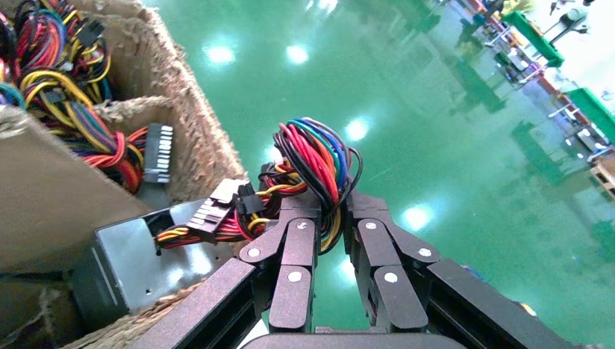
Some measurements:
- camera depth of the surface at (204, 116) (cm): 25.5
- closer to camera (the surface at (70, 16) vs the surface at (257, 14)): surface at (70, 16)
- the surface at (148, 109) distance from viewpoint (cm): 25.4
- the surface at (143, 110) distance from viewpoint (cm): 25.1
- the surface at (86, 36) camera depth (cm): 22.8
